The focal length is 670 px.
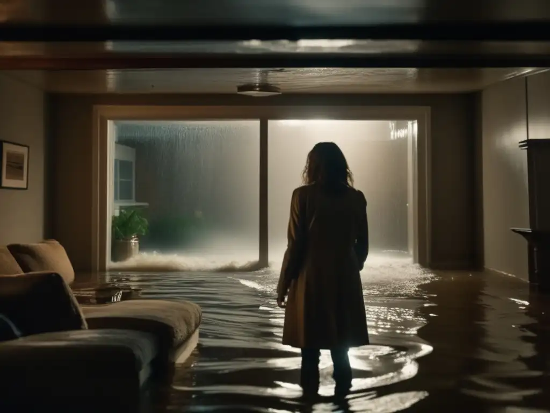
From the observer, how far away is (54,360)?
3178mm

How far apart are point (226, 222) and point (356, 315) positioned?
24.0 ft

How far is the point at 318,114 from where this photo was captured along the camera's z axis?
33.9 ft

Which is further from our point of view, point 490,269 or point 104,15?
point 490,269

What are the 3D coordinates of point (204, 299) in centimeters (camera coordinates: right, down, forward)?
(-75, 99, 722)

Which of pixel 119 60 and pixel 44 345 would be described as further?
pixel 119 60

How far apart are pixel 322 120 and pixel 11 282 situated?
7.62 metres

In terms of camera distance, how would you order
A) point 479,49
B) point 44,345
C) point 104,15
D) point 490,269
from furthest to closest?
1. point 490,269
2. point 479,49
3. point 104,15
4. point 44,345

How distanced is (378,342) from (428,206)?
5.73m

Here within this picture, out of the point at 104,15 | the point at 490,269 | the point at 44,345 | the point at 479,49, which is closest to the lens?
the point at 44,345

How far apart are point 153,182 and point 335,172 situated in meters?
7.56

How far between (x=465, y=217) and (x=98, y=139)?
5.77 m

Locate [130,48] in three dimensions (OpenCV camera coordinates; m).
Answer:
(-1.51, -1.64, 7.03)

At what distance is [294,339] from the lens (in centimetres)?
362

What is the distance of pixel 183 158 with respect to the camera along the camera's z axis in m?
10.9

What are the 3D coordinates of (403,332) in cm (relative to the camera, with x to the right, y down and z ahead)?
(102, 101, 538)

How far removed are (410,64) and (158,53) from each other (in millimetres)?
2688

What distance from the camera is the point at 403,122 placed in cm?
1113

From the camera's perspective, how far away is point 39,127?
31.9 ft

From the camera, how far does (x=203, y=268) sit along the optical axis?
1043 cm

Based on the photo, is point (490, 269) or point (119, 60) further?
point (490, 269)

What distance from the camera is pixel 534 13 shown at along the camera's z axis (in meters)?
5.77

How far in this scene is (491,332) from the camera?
5395 mm
